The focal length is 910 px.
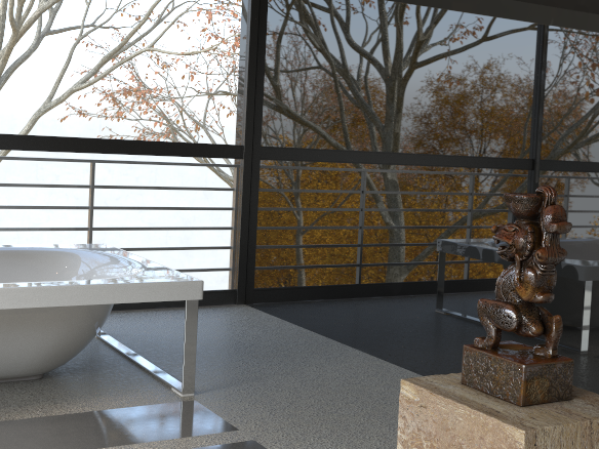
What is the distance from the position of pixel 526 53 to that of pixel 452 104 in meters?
0.52

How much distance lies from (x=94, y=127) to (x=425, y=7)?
3.66 metres

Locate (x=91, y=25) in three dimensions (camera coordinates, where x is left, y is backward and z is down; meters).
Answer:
(4.55, -19.83, -4.37)

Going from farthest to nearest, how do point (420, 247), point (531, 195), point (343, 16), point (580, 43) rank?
1. point (343, 16)
2. point (420, 247)
3. point (580, 43)
4. point (531, 195)

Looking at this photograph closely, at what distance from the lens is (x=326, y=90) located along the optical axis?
5.31 metres

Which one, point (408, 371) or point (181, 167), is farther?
point (181, 167)

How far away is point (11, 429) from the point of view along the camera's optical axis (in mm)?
3452

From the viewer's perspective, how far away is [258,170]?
6049 millimetres

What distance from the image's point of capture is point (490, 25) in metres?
4.08

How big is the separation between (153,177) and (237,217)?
277 centimetres

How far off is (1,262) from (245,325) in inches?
60.7

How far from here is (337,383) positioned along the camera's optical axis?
170 inches

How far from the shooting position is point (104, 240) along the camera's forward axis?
7353mm

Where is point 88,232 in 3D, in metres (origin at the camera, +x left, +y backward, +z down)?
(2.05, -8.88, 0.07)

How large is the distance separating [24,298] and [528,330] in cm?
247

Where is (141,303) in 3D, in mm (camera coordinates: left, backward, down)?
(1015, -5875, 507)

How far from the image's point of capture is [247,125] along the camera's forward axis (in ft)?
20.0

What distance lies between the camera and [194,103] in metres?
7.95

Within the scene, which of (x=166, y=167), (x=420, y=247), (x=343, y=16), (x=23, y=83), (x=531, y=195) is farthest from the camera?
(x=166, y=167)

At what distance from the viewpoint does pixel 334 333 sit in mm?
5236

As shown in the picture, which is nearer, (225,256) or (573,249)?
(573,249)

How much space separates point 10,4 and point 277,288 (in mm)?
12697

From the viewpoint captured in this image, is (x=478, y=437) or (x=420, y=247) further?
(x=420, y=247)
